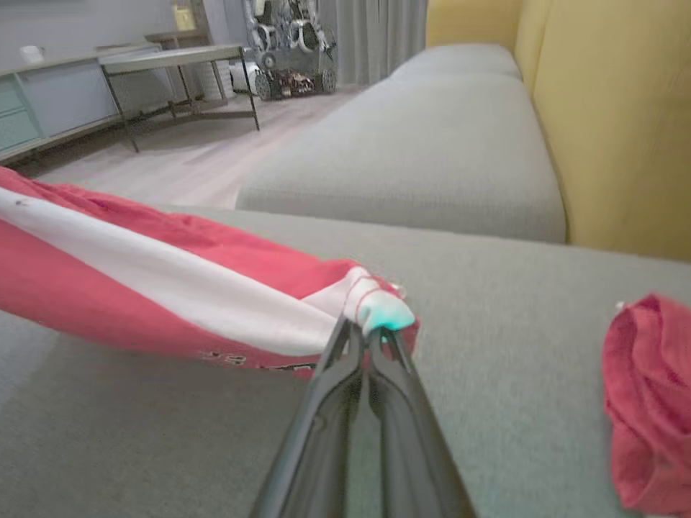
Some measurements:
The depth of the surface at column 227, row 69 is 3.282 m.
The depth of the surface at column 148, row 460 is 0.187 m.
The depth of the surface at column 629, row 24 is 0.429 m.
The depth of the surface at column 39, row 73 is 1.900 m.
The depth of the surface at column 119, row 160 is 2.066 m.
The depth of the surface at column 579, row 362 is 0.208 m.
